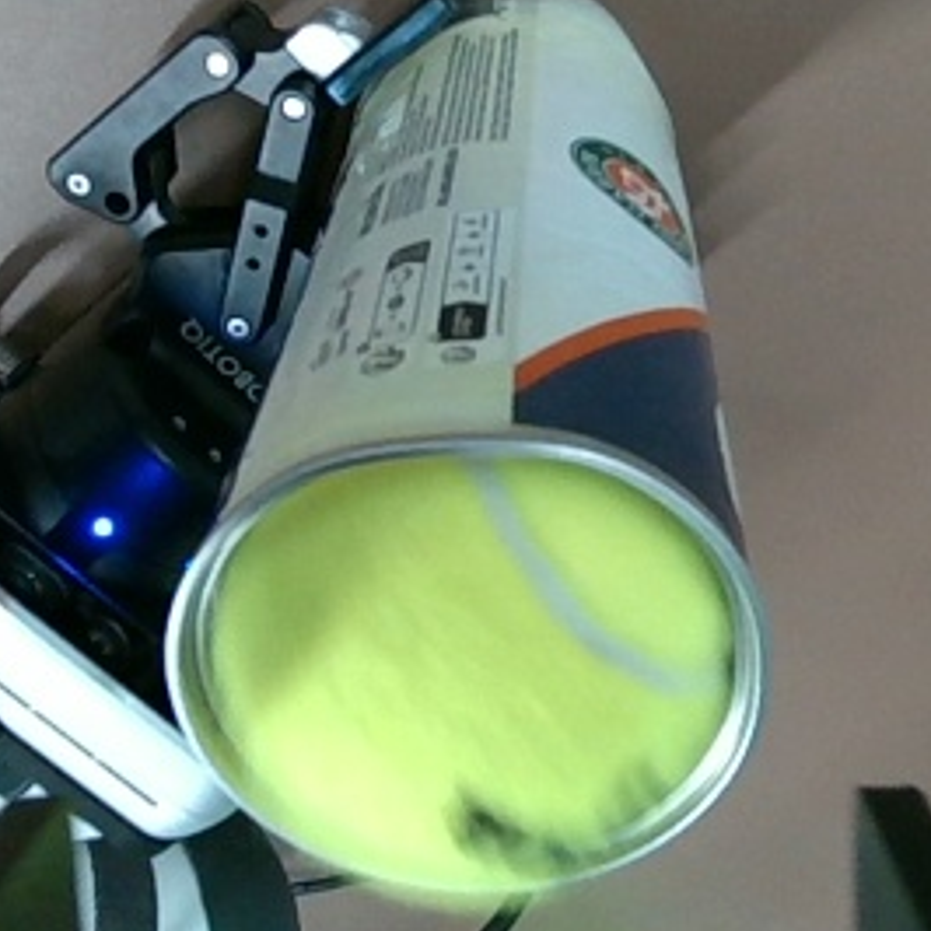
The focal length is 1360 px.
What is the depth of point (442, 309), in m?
0.174
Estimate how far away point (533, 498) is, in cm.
15.5
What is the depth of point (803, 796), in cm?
50.6
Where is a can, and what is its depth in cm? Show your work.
Location: (498, 320)
Edges: (234, 490), (720, 404)
Size in the image = sqrt((720 - 234)^2 + (490 - 404)^2) = 494 px
True size: about 6.3 cm
Depth = focal length * true size / size in the image = 1360 * 6.3 / 494 = 17.3 cm
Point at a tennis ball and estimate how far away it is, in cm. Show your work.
Location: (467, 652)
Edges: (204, 677), (729, 677)
Size in the image = 729 - 204 = 525 px
True size: about 6.6 cm
Depth = focal length * true size / size in the image = 1360 * 6.6 / 525 = 17.1 cm
